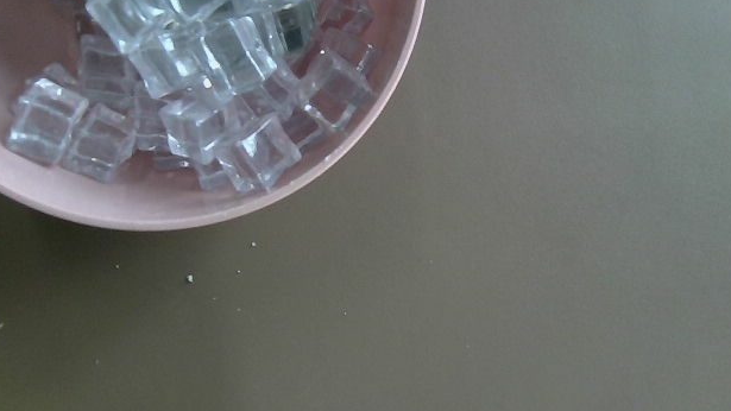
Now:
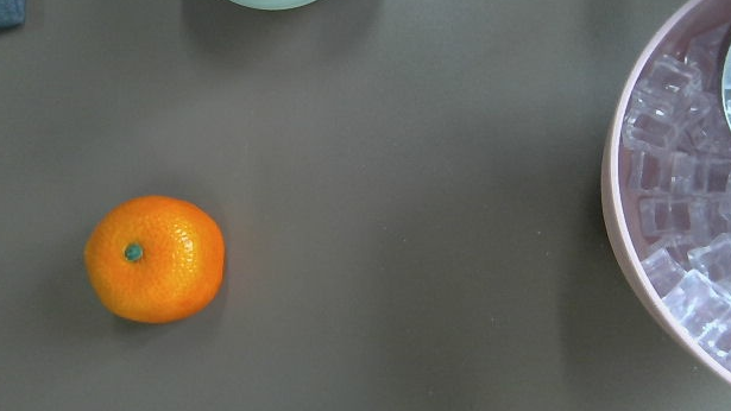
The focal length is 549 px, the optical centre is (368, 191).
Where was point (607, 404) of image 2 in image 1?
[81, 241]
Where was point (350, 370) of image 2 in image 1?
out of view
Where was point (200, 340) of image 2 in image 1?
out of view
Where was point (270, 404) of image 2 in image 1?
out of view
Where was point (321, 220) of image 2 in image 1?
out of view
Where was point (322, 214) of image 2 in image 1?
out of view
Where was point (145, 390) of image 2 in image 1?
out of view
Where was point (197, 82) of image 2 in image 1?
out of view
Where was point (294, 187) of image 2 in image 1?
out of view
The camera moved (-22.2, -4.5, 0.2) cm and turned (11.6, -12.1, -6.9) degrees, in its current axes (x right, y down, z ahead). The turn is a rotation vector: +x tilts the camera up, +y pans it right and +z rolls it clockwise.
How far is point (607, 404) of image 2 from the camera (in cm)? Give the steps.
In image 1: (81, 241)
Lens distortion: small
With the camera's turn undone = (81, 241) rotated by (-11.6, 12.1, 6.9) degrees = (199, 321)
Parallax in x = 199 - 607 = -408 px
Pixels from centre = 199 - 368 = -169 px
Depth = (focal length * move right - pixels from centre * move ahead) / parallax = (549 * (-22.2) - (-169) * 0.2) / (-408) = (-12187.8 - (-33.8)) / (-408) = -12154 / (-408) = 29.8 cm
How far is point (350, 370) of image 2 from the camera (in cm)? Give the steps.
In image 1: out of view, so can't triangulate
Estimated depth ~ 31.7 cm
